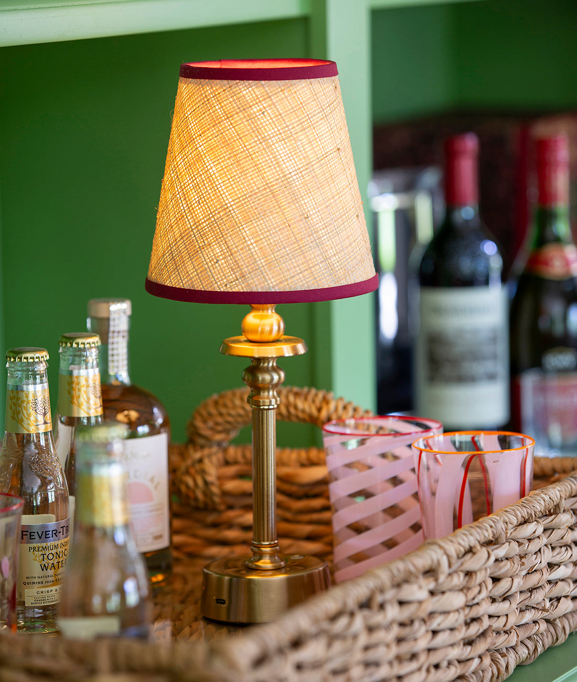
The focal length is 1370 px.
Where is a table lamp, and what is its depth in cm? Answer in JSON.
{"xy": [260, 256], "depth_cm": 71.8}
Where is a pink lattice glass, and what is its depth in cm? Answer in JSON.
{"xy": [373, 489], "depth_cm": 83.2}
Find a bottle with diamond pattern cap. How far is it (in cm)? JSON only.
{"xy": [138, 437], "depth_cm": 84.5}
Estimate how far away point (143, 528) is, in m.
0.849
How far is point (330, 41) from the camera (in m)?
0.977
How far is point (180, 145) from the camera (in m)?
0.747
